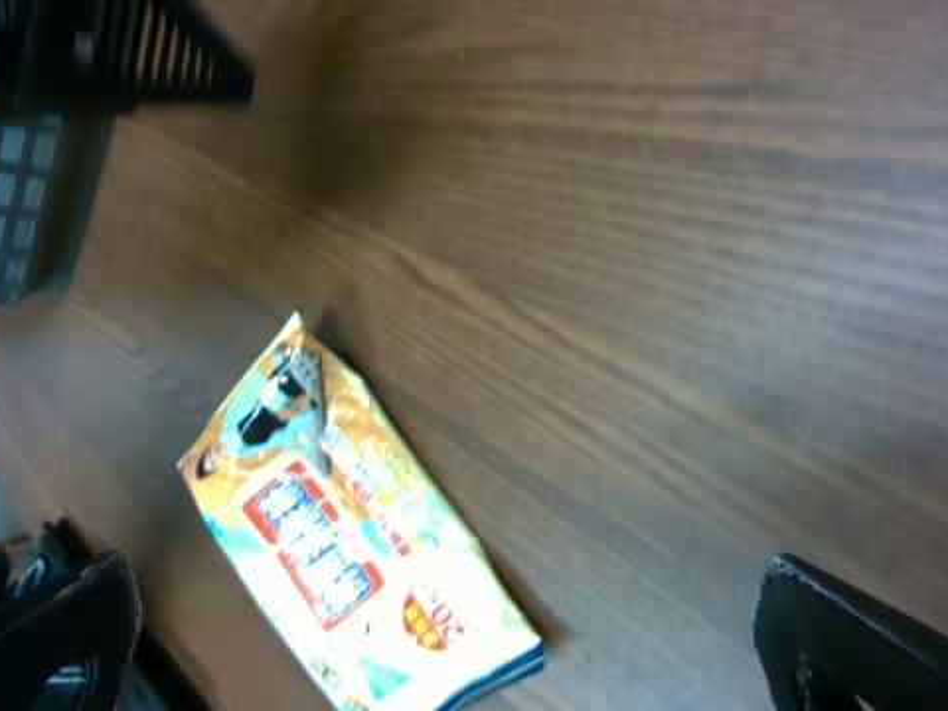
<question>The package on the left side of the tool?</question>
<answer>Yes.</answer>
